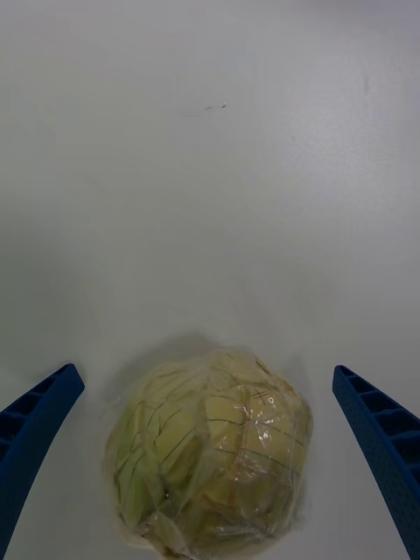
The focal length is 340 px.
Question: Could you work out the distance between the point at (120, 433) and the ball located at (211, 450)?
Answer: 3.6 centimeters.

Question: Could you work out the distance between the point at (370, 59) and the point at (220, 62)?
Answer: 9.6 centimeters.

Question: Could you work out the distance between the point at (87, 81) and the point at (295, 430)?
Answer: 17.4 centimeters.

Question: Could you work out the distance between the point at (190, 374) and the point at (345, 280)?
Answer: 10.1 centimeters.

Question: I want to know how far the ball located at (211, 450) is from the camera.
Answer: 8.9 centimeters.

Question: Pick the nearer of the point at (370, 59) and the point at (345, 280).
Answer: The point at (345, 280).

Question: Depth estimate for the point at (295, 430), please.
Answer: 10.1 centimeters.

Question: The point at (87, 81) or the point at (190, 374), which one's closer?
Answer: The point at (190, 374).

